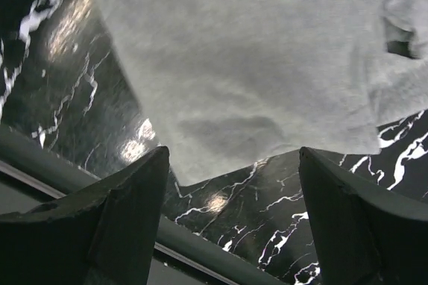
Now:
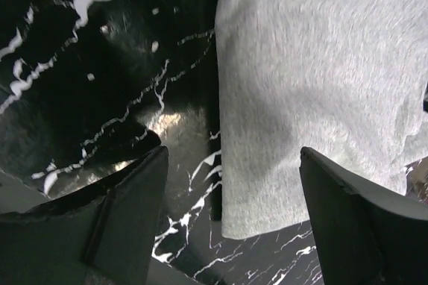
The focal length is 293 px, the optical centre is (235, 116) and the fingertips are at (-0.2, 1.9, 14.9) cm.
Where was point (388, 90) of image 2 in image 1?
[320, 40]
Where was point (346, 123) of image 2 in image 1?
[251, 78]
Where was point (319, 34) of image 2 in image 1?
[188, 10]
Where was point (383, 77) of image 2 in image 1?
[305, 28]
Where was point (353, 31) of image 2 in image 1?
out of view
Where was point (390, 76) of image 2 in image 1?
[315, 25]
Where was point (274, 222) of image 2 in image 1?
[202, 171]
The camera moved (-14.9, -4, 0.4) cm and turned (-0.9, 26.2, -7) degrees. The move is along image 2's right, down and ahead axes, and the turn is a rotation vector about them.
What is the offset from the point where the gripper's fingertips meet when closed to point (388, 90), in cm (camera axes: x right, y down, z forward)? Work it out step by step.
In image 1: (320, 40)
Lens distortion: small
With the camera's turn undone = (320, 40) rotated by (0.9, -26.2, 7) degrees = (192, 40)
Parallax in x = 192 - 388 = -196 px
Pixels from centre = 192 - 235 = -43 px
Depth = (focal length · move right - pixels from centre · move ahead) / parallax = (293 · (-14.9) - (-43) · 0.4) / (-196) = (-4365.7 - (-17.2)) / (-196) = -4348.5 / (-196) = 22.2 cm
Right of the camera = (x - centre x) · depth / focal length = (388 - 235) · 22.2 / 293 = 11.6 cm
Down from the camera = (y - centre y) · depth / focal length = (90 - 116) · 22.2 / 293 = -2.0 cm
Offset = (right, down, depth) - fingertips = (11.6, -2.0, 22.2) - (-0.2, 1.9, 14.9) = (11.8, -3.9, 7.3) cm
Between the fingers? no
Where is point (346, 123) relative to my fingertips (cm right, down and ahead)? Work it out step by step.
In image 1: (251, 78)
Lens distortion: small
With the camera's turn undone = (251, 78) rotated by (0.9, -26.2, 7) degrees = (116, 64)
Parallax in x = 116 - 346 = -230 px
Pixels from centre = 116 - 235 = -119 px
Depth = (focal length · move right - pixels from centre · move ahead) / parallax = (293 · (-14.9) - (-119) · 0.4) / (-230) = (-4365.7 - (-47.6)) / (-230) = -4318.1 / (-230) = 18.8 cm
Right of the camera = (x - centre x) · depth / focal length = (346 - 235) · 18.8 / 293 = 7.1 cm
Down from the camera = (y - centre y) · depth / focal length = (123 - 116) · 18.8 / 293 = 0.4 cm
Offset = (right, down, depth) - fingertips = (7.1, 0.4, 18.8) - (-0.2, 1.9, 14.9) = (7.3, -1.5, 3.9) cm
Between the fingers? no
